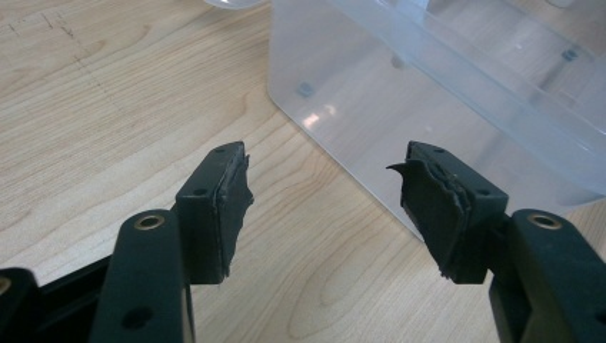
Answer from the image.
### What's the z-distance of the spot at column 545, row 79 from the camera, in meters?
0.28 meters.

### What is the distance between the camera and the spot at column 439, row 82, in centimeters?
11 centimeters.

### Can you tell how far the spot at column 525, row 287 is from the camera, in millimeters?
60 millimeters.

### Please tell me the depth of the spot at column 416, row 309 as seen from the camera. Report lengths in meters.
0.16 meters.

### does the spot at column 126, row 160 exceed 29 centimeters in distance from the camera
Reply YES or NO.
NO.

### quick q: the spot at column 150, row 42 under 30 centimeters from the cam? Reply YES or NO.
YES.

